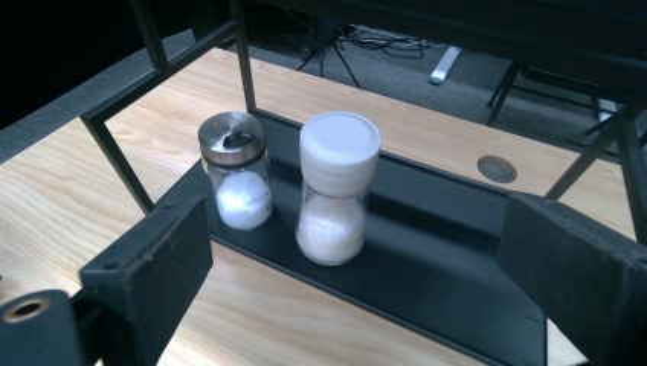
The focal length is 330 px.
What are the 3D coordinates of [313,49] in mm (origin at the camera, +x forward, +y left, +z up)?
(1757, 51, 709)

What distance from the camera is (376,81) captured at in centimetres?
172.7

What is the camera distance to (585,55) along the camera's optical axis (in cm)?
24.6

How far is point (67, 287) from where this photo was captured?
0.287 m

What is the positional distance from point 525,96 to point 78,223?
6.300ft

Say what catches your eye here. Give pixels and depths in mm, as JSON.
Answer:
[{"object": "taller white-capped jar", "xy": [336, 189], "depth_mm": 225}, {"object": "small metal-lidded shaker", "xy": [235, 183], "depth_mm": 277}]

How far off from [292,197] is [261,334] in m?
0.139

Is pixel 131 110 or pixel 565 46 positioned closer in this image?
pixel 565 46

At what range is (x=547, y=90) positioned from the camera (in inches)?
66.78

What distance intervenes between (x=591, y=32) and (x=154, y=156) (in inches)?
17.15

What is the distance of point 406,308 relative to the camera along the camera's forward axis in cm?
28.0

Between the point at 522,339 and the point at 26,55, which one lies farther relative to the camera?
the point at 26,55

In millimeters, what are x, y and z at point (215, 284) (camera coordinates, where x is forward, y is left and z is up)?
(295, 96, -90)

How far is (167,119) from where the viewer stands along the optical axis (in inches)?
17.56

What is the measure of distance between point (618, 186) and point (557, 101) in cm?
156.8

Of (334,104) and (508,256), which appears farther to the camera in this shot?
(334,104)

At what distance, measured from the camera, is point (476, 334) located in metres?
0.268

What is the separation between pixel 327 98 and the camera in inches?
19.63
